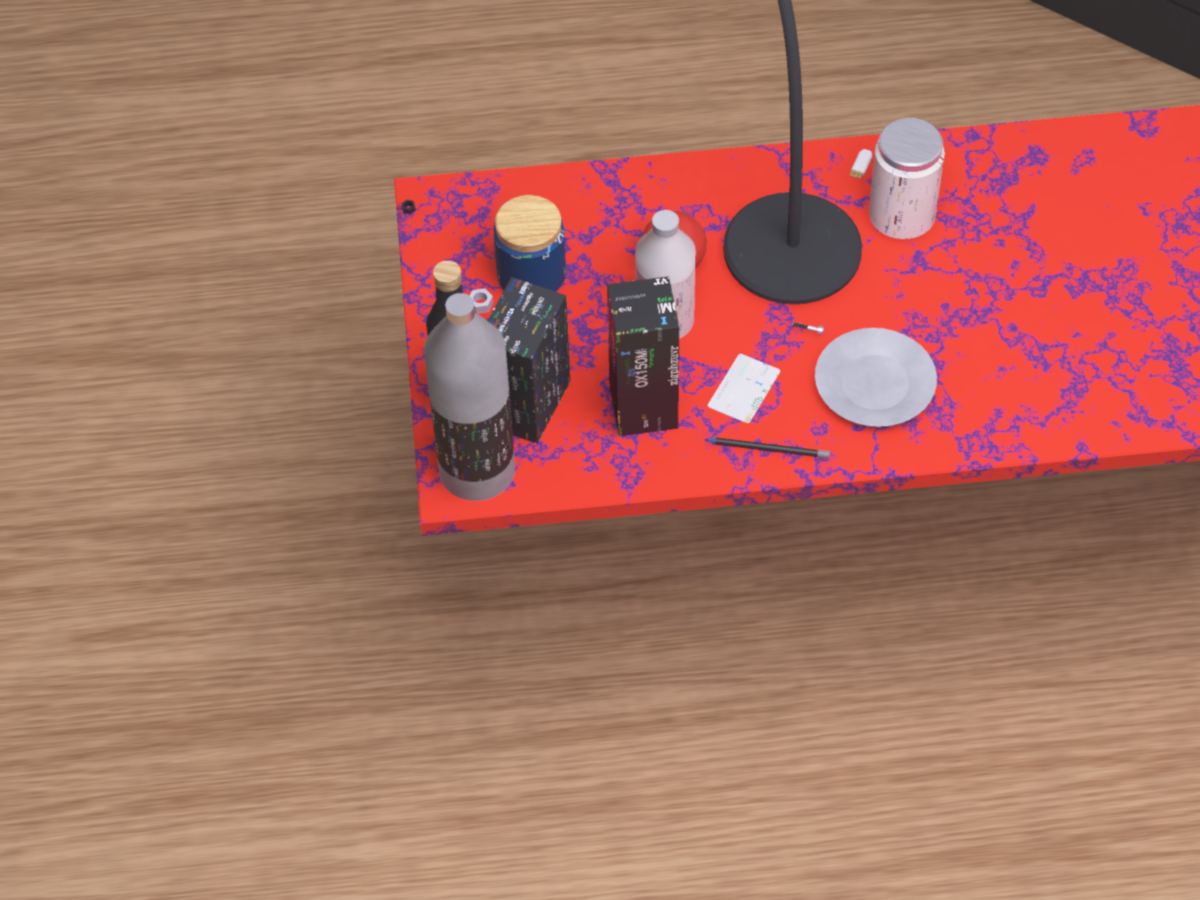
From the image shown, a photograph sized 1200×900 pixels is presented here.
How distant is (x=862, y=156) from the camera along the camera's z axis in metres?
3.19

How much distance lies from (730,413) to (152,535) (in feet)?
3.43

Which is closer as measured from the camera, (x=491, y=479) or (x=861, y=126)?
(x=491, y=479)

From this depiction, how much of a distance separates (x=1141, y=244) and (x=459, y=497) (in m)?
0.89

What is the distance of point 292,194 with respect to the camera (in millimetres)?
3998

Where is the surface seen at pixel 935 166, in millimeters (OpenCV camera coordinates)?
(397, -336, 3028)

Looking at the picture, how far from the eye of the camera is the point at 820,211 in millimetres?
3128

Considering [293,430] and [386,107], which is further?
[386,107]

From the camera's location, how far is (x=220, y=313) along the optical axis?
3.87 meters

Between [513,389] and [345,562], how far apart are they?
2.639ft

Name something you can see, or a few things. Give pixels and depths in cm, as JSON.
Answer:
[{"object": "nut", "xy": [484, 296], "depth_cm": 307.7}, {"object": "plug", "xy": [861, 164], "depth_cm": 318.0}]

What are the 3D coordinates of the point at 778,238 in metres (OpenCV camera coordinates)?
(0.217, -0.257, 3.105)

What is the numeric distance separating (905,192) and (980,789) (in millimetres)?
847

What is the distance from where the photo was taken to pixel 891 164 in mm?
3021

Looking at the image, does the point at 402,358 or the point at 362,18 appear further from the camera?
the point at 362,18

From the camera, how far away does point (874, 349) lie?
3022 millimetres

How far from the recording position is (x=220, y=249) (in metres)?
3.94

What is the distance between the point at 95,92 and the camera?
4.13 m
